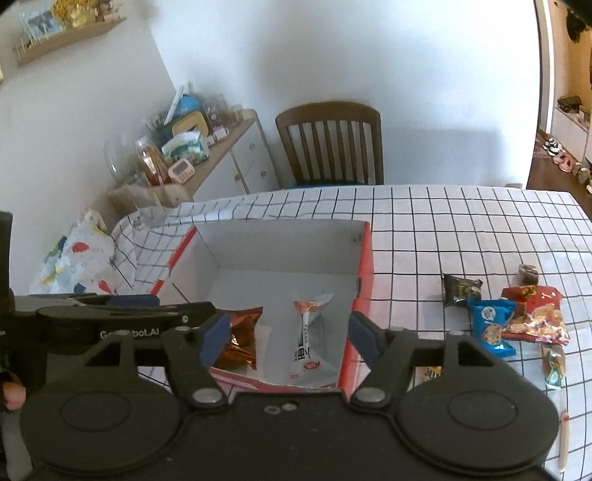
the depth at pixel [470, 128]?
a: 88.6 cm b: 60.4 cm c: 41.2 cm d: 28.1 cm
a
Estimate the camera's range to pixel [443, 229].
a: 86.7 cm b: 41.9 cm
b
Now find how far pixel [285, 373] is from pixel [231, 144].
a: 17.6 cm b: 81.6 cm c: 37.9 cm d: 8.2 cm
b
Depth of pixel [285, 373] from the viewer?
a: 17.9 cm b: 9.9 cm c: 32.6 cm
c
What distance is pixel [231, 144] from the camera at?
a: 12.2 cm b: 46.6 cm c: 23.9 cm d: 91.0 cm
d
